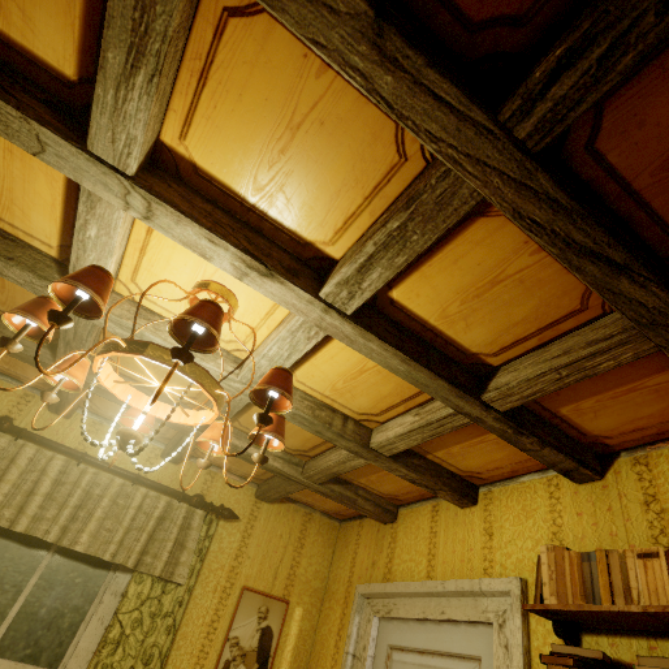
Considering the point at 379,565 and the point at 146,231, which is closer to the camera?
the point at 146,231

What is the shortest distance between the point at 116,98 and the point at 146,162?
25cm

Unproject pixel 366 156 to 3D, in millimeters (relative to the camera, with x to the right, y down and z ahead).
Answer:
(99, -527, 1223)

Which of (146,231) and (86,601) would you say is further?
(86,601)

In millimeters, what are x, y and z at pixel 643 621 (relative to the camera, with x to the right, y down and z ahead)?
(1171, 1084, 1506)

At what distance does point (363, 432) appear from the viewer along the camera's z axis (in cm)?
244

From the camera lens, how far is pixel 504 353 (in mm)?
1706

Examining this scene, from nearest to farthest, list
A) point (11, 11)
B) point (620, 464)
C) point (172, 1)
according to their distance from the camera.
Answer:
point (172, 1) < point (11, 11) < point (620, 464)

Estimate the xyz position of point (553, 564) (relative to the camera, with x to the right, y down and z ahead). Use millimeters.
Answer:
(986, 1027, 1809)

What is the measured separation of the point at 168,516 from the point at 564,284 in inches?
121

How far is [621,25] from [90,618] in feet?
12.7

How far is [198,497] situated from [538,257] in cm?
299

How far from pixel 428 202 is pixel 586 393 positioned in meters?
1.22

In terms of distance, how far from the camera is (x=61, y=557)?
117 inches

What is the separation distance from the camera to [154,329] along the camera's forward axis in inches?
81.7

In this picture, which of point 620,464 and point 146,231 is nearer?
point 146,231

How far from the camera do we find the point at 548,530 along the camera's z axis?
2157mm

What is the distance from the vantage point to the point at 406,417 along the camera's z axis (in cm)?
223

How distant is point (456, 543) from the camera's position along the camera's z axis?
2.66 metres

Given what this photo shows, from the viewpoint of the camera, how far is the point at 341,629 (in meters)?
3.20

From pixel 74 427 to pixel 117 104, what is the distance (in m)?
2.79

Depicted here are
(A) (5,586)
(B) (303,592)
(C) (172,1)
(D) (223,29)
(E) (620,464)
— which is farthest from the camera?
(B) (303,592)

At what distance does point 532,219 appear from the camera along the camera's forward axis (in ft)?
3.60
